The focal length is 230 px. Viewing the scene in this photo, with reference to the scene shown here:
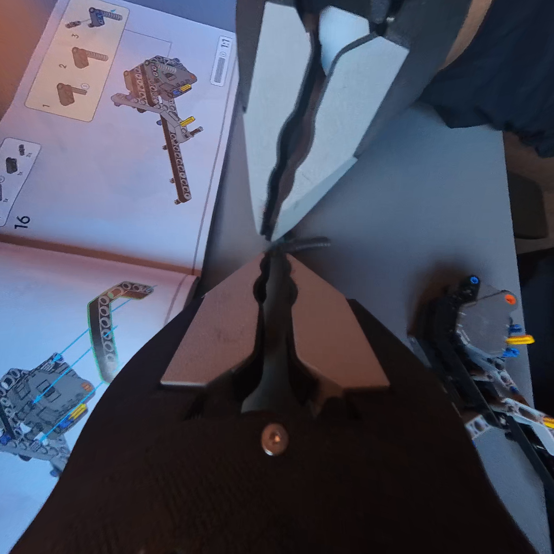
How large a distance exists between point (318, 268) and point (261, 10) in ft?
0.422

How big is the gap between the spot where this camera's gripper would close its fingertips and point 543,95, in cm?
26.5

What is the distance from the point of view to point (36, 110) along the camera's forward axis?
5.60 inches

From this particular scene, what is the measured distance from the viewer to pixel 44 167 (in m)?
0.136

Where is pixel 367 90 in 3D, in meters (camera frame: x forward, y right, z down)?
(0.099, 0.039, -0.079)

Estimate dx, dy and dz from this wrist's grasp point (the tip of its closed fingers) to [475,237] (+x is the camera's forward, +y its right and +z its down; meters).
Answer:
(0.042, 0.166, -0.019)

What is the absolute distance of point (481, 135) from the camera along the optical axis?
22.2 centimetres

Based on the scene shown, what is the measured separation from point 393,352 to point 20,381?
145mm

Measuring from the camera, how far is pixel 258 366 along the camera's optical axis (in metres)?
0.074

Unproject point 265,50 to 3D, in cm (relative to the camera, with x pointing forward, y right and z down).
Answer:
(10.4, -0.5, -10.1)

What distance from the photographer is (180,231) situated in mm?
143

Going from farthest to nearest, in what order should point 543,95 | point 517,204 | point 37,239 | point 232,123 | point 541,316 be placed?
point 517,204 → point 541,316 → point 543,95 → point 232,123 → point 37,239

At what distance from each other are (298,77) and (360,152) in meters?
0.043

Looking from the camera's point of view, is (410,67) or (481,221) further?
(481,221)

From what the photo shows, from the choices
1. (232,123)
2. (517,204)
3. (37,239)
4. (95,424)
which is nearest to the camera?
(95,424)

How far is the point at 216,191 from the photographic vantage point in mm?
155

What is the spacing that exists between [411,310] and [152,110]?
22.8 cm

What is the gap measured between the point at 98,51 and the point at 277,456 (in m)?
0.253

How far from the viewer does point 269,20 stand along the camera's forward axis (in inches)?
3.91

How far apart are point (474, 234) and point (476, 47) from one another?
0.442 feet

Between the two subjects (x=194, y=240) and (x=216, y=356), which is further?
(x=194, y=240)

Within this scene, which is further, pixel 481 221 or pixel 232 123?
pixel 481 221

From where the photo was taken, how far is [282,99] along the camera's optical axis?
0.359 ft

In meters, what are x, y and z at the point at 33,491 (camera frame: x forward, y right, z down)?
(0.105, -0.110, 0.097)

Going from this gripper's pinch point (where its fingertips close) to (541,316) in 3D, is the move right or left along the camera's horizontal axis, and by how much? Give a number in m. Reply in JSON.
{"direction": "right", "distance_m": 0.258}

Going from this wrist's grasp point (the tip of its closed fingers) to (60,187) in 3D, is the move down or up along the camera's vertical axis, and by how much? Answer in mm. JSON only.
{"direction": "up", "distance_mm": 37}

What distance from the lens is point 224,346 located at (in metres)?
0.075
